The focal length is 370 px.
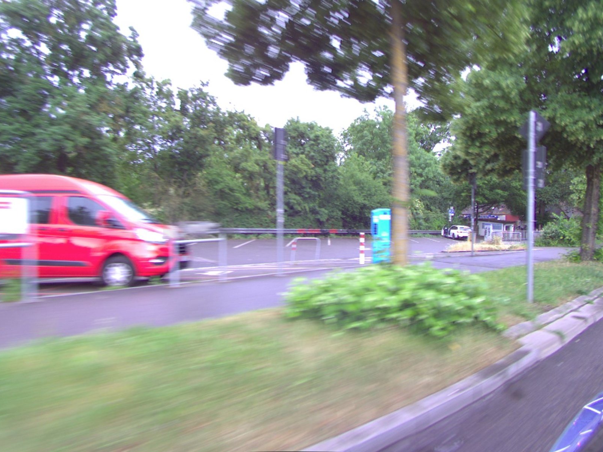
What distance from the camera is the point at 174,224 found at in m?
7.10

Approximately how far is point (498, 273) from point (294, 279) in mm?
4781

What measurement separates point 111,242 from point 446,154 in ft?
45.2

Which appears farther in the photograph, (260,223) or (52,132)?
(260,223)

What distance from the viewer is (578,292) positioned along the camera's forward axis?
24.2ft

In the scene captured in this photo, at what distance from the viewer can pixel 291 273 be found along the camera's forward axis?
8.97 metres

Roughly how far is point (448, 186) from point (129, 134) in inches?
1613

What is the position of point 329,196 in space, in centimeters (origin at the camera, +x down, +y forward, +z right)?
(-246, 3252, 240)

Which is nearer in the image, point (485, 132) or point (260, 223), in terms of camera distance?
point (485, 132)

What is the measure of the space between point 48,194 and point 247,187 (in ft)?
64.9

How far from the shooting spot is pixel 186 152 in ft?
85.4

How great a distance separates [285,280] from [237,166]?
23.2 metres

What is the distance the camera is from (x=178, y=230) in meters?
7.21

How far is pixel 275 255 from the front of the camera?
1681 cm

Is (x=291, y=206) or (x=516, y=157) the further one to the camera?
(x=291, y=206)

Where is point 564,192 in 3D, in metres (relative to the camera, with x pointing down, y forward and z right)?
(-4.11, 48.58, 33.74)

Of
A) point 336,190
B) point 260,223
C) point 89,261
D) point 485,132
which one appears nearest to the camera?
point 89,261

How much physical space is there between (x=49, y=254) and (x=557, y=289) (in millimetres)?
9783

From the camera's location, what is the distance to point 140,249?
24.0 feet

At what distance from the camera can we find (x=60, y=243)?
7272 mm

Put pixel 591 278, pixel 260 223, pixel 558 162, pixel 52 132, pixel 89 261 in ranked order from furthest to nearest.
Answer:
pixel 260 223, pixel 52 132, pixel 558 162, pixel 591 278, pixel 89 261

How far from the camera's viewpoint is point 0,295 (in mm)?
5638

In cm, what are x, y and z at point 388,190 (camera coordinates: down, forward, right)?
(-329, 3542, 820)
